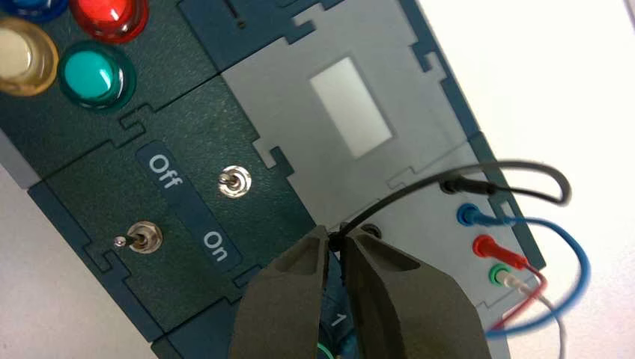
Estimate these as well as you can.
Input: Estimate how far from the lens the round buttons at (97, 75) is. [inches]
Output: 5.6 inches
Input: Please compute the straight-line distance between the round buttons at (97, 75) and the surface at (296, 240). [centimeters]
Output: 12.3 centimeters
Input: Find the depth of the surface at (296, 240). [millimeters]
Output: 175 millimeters
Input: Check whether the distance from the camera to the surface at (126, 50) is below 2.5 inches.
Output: no
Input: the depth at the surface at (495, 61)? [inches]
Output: 7.1 inches
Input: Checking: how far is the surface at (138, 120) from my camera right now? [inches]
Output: 6.1 inches
